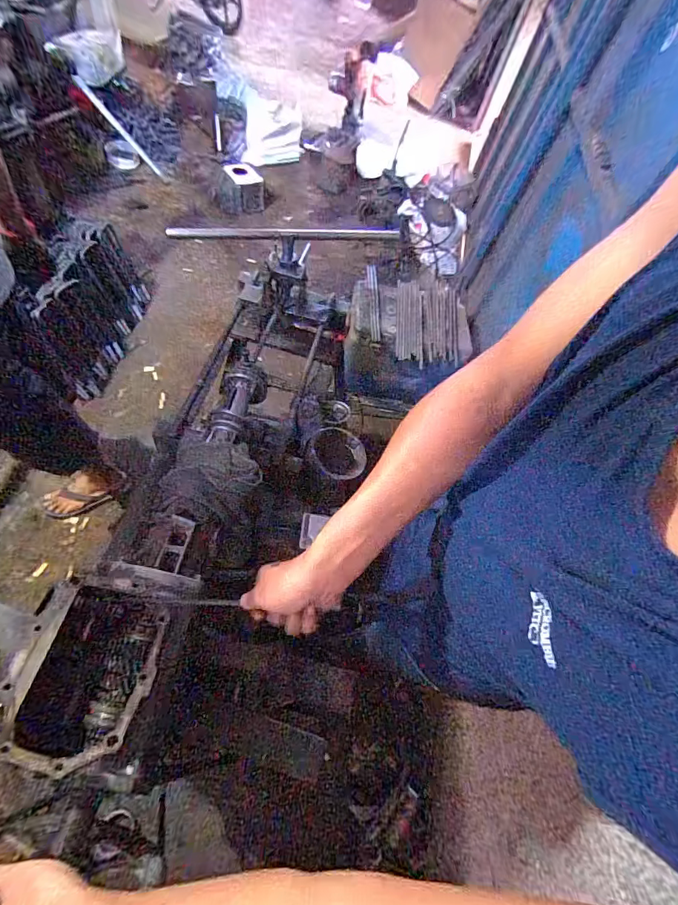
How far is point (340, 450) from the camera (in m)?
0.85
